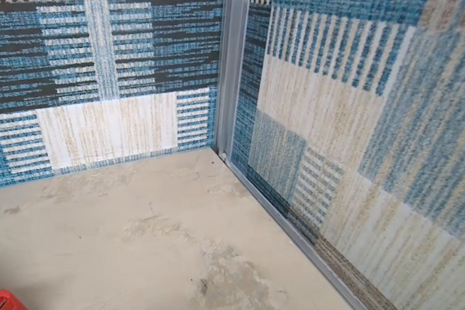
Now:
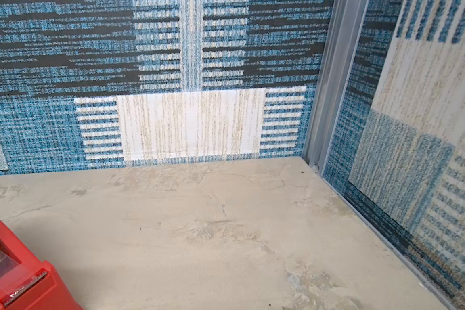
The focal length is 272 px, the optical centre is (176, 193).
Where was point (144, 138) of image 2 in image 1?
[70, 146]
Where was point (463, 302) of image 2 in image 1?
[319, 247]
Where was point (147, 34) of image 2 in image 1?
[58, 49]
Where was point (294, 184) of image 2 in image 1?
[206, 174]
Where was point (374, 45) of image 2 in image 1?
[254, 57]
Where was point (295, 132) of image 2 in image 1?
[205, 126]
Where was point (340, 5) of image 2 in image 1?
[227, 21]
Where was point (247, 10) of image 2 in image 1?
[151, 25]
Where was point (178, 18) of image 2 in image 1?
[87, 34]
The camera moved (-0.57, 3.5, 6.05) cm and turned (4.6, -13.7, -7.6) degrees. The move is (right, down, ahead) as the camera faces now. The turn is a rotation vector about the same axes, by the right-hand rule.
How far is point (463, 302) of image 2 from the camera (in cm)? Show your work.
Match in image 1: (319, 247)
Lens distortion: small, but non-square pixels can throw off triangulation
Depth by eye: about 28.4 cm
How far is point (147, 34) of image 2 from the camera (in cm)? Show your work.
Match in image 1: (58, 49)
Lens distortion: small, but non-square pixels can throw off triangulation
Depth by eye: about 41.4 cm
